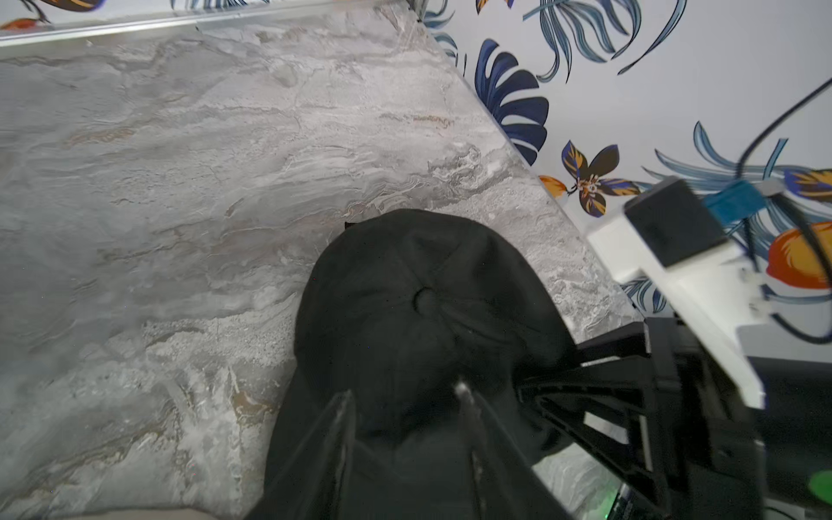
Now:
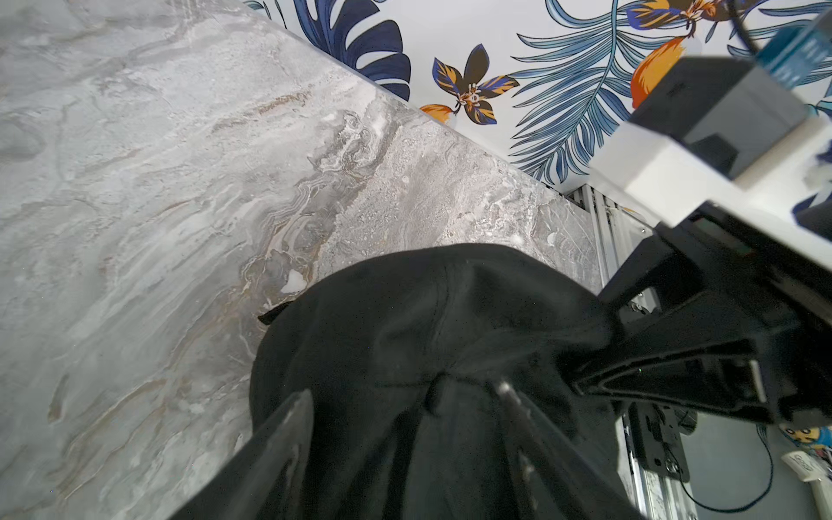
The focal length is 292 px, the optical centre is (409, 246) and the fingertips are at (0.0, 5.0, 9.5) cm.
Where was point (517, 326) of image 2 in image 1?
[495, 306]
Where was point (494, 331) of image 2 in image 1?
[479, 301]
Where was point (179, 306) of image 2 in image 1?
[307, 201]
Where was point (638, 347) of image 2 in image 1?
[574, 375]
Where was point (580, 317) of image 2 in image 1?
[545, 327]
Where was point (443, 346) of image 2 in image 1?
[441, 280]
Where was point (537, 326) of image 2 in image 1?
[510, 314]
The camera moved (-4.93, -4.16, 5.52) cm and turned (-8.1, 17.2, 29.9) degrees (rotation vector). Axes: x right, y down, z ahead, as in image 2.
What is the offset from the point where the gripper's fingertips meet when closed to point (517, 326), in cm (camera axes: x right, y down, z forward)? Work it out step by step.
Match in image 1: (495, 306)
Lens distortion: small
With the camera's turn undone = (495, 306) rotated by (8.1, -17.2, -29.9) degrees = (415, 238)
Disparity in x = 415 - 517 = -102 px
Pixels from centre = 415 - 409 = 6 px
Depth = (focal length * move right - pixels from centre * move ahead) / disparity = (292 * (-4.93) - 6 * 5.52) / (-102) = (-1439.56 - 33.12) / (-102) = -1472.68 / (-102) = 14.4 cm
Right of the camera ~ 5.3 cm
Down from the camera ~ 3.7 cm
From the fingertips = (right, down, depth) - fingertips = (5.3, 3.7, 14.4) - (0.0, 5.0, 9.5) = (5.3, -1.3, 4.9) cm
Would the fingertips close on that exact spot? no
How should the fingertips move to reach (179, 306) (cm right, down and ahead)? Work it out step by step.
Match in image 1: (307, 201)
Lens distortion: small, but non-square pixels can throw off triangulation
Depth by eye ~ 21.2 cm
Right of the camera ~ -16.8 cm
Down from the camera ~ 4.1 cm
From the fingertips = (right, down, depth) - fingertips = (-16.8, 4.1, 21.2) - (0.0, 5.0, 9.5) = (-16.8, -0.9, 11.7) cm
Would the fingertips close on that exact spot? no
